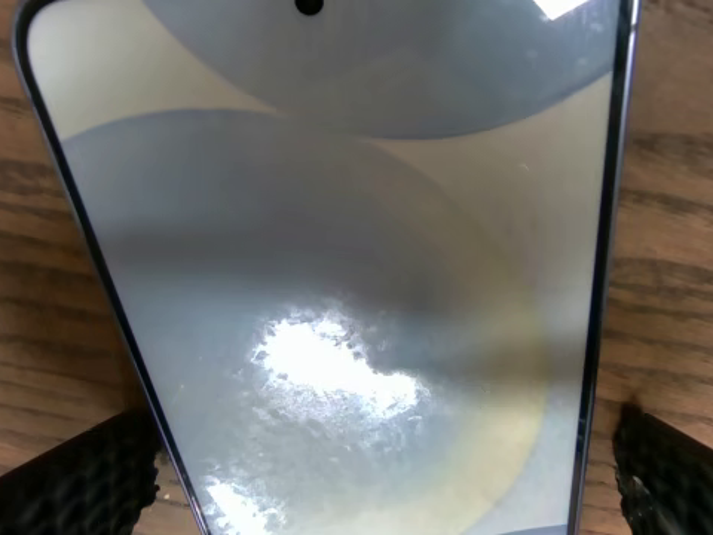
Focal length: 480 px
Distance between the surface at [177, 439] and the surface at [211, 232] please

Roughly 1.8 inches.

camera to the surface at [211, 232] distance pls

The surface at [211, 232] sits about 2.9 inches away.

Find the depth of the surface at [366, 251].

2.9 inches.

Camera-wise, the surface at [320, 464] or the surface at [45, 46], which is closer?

The surface at [45, 46] is closer.

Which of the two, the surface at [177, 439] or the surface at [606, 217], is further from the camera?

The surface at [177, 439] is the more distant one.

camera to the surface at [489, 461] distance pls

I'd say 3.6 inches.

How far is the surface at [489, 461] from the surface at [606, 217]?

Estimated: 2.0 inches.

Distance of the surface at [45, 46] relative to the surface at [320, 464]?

Around 3.1 inches, point to point.

